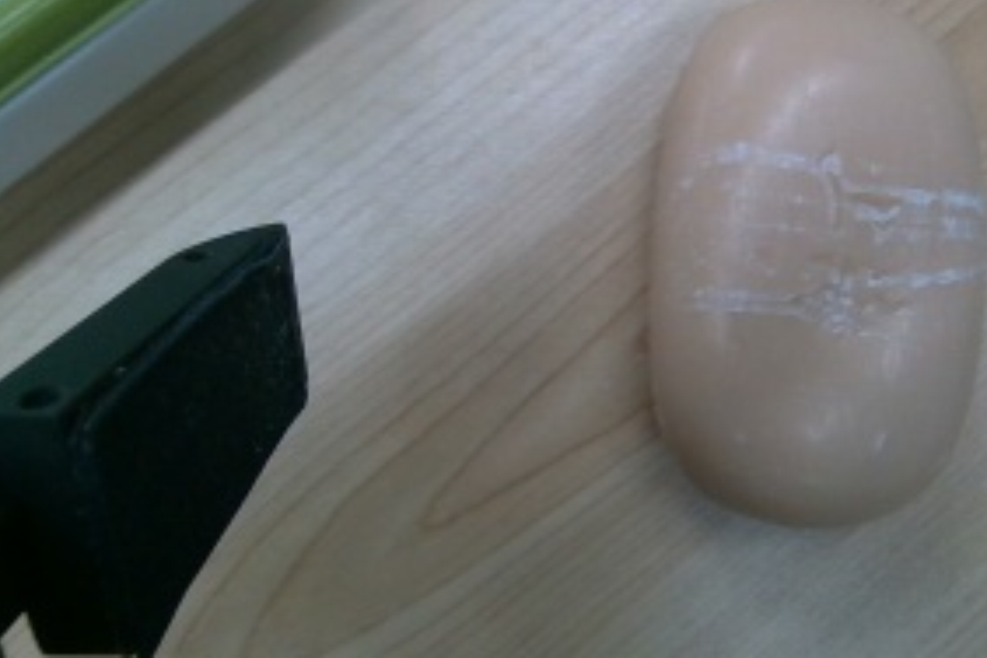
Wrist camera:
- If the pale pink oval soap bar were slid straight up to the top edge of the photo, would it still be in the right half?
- Yes
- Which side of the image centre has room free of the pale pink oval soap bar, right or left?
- Left
